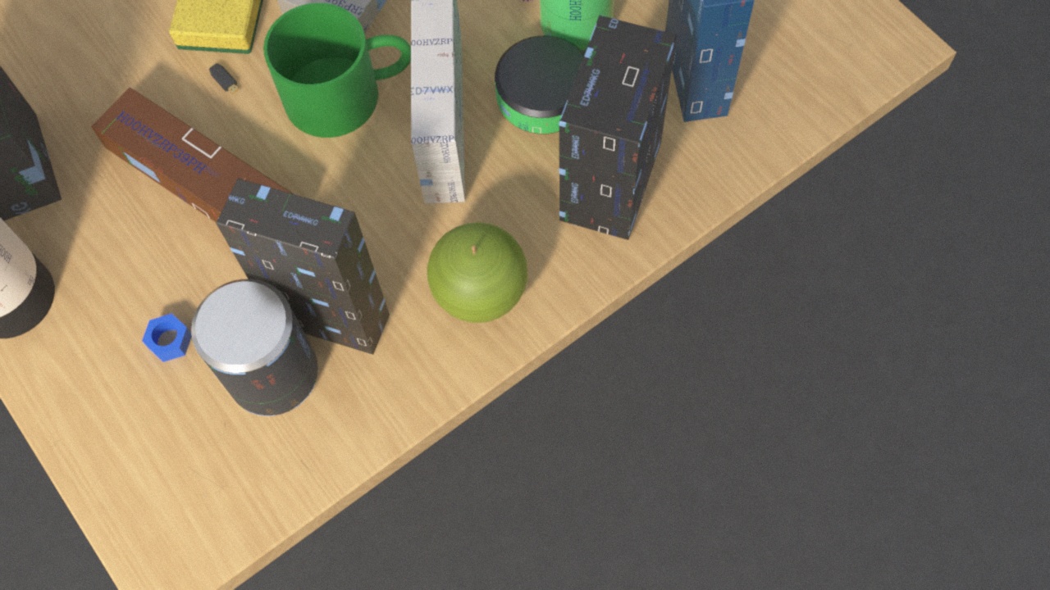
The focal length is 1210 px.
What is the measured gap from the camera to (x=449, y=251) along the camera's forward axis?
94.2cm

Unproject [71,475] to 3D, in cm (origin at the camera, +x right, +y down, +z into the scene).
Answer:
(-35.6, 14.2, 95.2)

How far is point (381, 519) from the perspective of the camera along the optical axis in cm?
155.6

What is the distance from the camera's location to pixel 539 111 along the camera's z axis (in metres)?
1.03

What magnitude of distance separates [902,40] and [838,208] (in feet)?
2.10

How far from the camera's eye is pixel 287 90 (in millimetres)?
1012

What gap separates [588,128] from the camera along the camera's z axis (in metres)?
0.88

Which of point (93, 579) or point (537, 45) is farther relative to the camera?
point (93, 579)

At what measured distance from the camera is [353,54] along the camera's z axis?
1083mm

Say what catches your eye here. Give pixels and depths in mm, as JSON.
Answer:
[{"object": "plug", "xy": [224, 78], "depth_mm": 1090}, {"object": "mug", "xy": [323, 57], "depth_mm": 1098}]

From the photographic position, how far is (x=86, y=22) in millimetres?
1127

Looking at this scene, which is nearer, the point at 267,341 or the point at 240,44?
the point at 267,341

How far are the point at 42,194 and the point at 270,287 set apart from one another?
277 mm

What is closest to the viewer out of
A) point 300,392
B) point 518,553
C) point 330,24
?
point 300,392

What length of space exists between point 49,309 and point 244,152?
0.21 meters

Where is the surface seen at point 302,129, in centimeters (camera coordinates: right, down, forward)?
(-19.7, -14.6, 106.9)

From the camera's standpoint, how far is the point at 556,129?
105.4 cm

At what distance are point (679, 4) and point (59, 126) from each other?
558 millimetres
